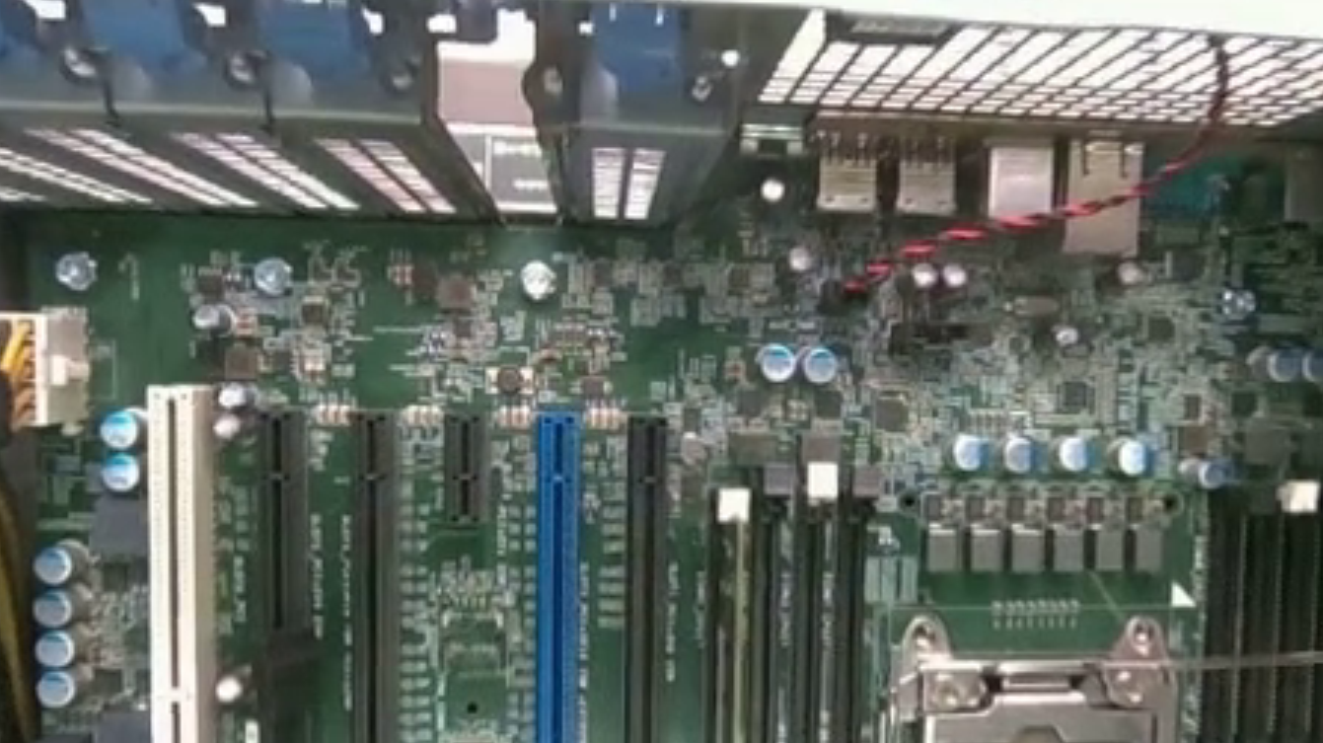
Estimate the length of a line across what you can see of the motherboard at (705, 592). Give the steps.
Actual span ~ 27.8 cm
Endpoints: (39, 632), (1206, 562)
Span in pixels = sqrt((1206 - 39)**2 + (632 - 562)**2) = 1169 px
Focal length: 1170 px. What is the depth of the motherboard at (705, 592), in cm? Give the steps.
Depth = focal length * actual span / span in pixels = 1170 * 27.8 / 1169 = 27.8 cm
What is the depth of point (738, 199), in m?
0.277
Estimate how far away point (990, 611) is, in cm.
29.0
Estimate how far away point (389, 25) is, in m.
0.156
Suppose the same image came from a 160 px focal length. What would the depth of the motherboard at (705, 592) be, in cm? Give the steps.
Depth = focal length * actual span / span in pixels = 160 * 27.8 / 1169 = 3.8 cm
